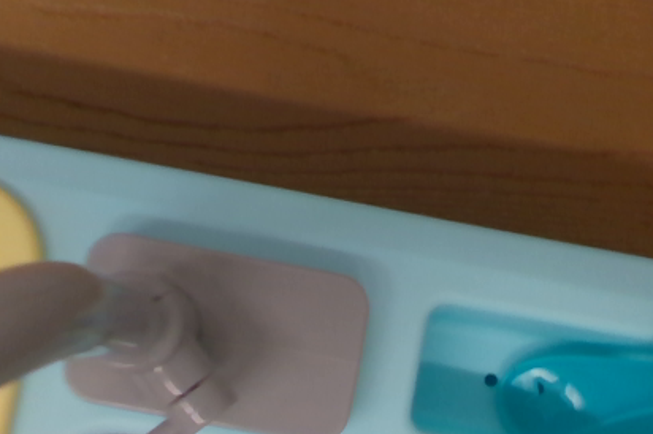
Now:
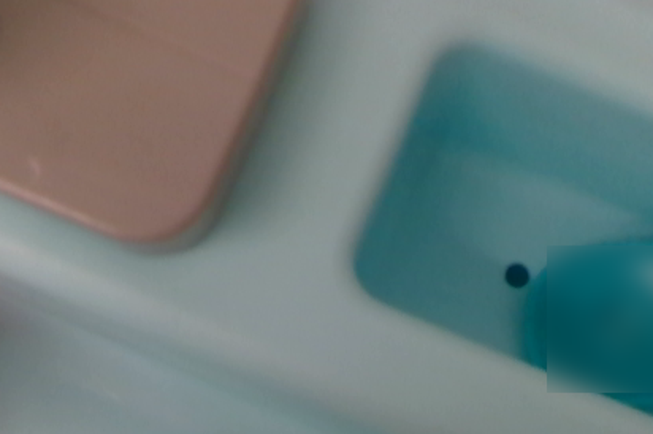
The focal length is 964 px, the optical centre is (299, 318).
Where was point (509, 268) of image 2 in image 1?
[486, 377]
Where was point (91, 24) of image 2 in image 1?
[285, 357]
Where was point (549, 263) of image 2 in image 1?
[505, 370]
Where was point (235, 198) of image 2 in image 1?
[354, 403]
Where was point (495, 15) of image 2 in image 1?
[450, 291]
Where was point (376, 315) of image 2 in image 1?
out of view
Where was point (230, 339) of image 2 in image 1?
out of view
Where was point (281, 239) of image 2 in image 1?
[378, 416]
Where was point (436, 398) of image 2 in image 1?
out of view
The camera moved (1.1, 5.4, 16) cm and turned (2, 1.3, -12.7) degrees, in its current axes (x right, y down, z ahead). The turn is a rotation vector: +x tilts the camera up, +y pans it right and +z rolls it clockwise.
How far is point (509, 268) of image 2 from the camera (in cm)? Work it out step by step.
In image 1: (486, 377)
Lens distortion: small
With the camera's turn undone = (486, 377) rotated by (-2, -1.3, 12.7) degrees = (443, 448)
Shift in y = 448 - 268 = 180 px
Pixels from centre = 448 - 318 = 130 px
Depth = (focal length * move down - pixels from centre * move ahead) / shift = (964 * 5.4 - 130 * 16) / 180 = (5205.6 - 2080) / 180 = 3125.6 / 180 = 17.4 cm
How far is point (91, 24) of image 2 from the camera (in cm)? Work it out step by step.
In image 1: (285, 357)
Lens distortion: small
With the camera's turn undone = (285, 357) rotated by (-2, -1.3, 12.7) degrees = (251, 384)
Shift in y = 384 - 24 = 360 px
Pixels from centre = 384 - 318 = 66 px
Depth = (focal length * move down - pixels from centre * move ahead) / shift = (964 * 5.4 - 66 * 16) / 360 = (5205.6 - 1056) / 360 = 4149.6 / 360 = 11.5 cm
